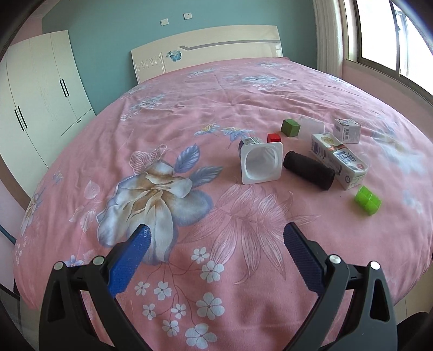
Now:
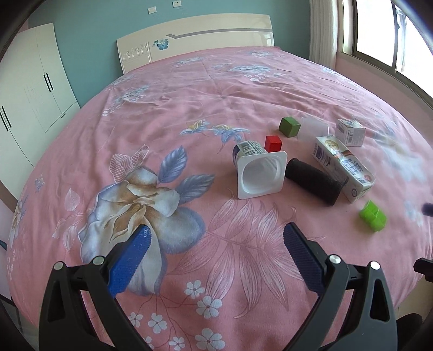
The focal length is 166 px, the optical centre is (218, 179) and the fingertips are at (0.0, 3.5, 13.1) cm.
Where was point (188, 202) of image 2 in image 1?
[200, 186]
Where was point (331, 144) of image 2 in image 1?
[327, 139]
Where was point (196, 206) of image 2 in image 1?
[206, 189]
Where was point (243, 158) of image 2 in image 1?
[245, 147]
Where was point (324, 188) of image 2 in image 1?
[318, 176]
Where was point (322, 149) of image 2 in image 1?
[318, 145]
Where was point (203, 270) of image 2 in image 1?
[209, 239]
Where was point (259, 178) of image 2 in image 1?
[261, 168]
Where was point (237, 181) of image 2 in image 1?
[241, 168]
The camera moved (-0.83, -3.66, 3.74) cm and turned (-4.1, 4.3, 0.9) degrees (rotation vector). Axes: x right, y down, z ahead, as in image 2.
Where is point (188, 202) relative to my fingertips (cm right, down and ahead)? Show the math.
Match in image 1: (200, 186)
Lens distortion: small
With the camera's turn undone = (200, 186) rotated by (4.1, -4.3, -0.9) degrees = (187, 175)
Parallax in y = 175 - 202 = -27 px
Pixels from centre = 175 - 179 = -4 px
Depth = (focal length * move down - pixels from centre * move ahead) / parallax = (166 * (-3.66) - (-4) * 3.74) / (-27) = (-607.56 - (-14.96)) / (-27) = -592.6 / (-27) = 21.9 cm
Right of the camera ~ -4.0 cm
Down from the camera ~ 3.2 cm
From the fingertips = (right, down, depth) - fingertips = (-4.0, 3.2, 21.9) - (0.0, 3.5, 13.1) = (-4.0, -0.3, 8.8) cm
Would closing now pinch that exact spot? no
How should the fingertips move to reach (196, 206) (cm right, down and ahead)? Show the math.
Match in image 1: (206, 189)
Lens distortion: small
With the camera's turn undone = (206, 189) rotated by (4.1, -4.3, -0.9) degrees = (193, 177)
Parallax in y = 177 - 206 = -29 px
Pixels from centre = 177 - 179 = -2 px
Depth = (focal length * move down - pixels from centre * move ahead) / parallax = (166 * (-3.66) - (-2) * 3.74) / (-29) = (-607.56 - (-7.48)) / (-29) = -600.08 / (-29) = 20.7 cm
Right of the camera = (x - centre x) * depth / focal length = (196 - 218) * 20.7 / 166 = -2.7 cm
Down from the camera = (y - centre y) * depth / focal length = (206 - 179) * 20.7 / 166 = 3.4 cm
From the fingertips = (right, down, depth) - fingertips = (-2.7, 3.4, 20.7) - (0.0, 3.5, 13.1) = (-2.7, -0.1, 7.6) cm
Would closing now pinch that exact spot? no
